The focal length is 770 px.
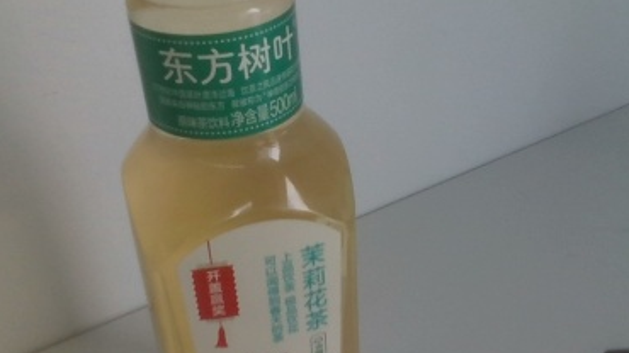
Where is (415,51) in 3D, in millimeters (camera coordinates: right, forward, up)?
(50, 385, 62)

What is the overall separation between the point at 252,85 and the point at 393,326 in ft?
0.647

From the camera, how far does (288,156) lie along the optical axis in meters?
0.205

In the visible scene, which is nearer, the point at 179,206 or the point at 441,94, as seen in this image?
the point at 179,206

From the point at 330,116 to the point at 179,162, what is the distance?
0.181 m

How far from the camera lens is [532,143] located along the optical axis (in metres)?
0.471

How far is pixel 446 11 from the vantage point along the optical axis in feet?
1.260

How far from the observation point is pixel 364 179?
15.90 inches

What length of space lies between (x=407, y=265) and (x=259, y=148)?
211mm

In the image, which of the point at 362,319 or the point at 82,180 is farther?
the point at 362,319

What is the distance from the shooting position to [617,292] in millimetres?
369

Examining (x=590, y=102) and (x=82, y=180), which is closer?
(x=82, y=180)

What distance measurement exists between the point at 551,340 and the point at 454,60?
0.151 meters

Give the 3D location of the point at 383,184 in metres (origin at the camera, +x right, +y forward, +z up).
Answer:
(0.037, 0.415, -0.004)

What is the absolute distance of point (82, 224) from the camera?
33.0 centimetres

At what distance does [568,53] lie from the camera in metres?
0.448

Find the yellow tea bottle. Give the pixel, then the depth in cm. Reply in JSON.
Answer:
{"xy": [238, 238], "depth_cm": 20.1}

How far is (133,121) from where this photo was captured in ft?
1.052
